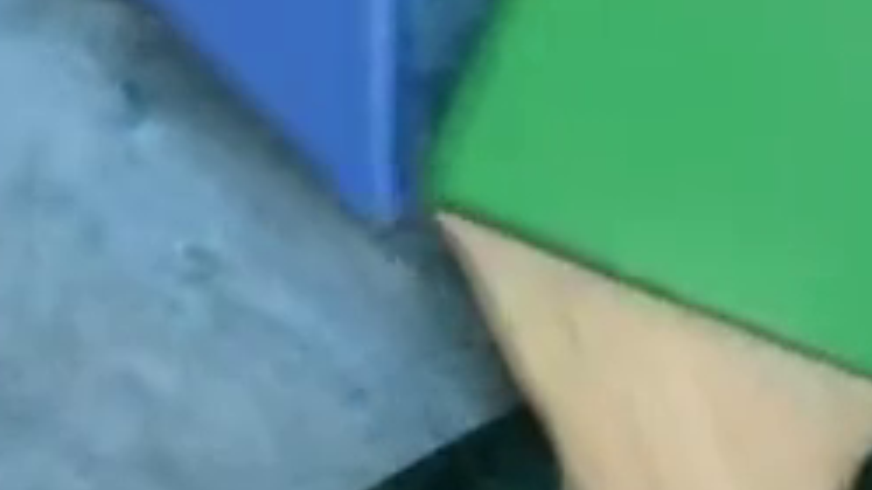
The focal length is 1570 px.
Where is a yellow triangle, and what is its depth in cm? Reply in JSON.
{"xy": [709, 442], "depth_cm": 10.9}
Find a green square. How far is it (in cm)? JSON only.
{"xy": [786, 33], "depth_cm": 9.8}
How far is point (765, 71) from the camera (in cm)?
9.9
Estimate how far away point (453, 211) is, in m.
0.10
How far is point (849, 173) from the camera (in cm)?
10.1
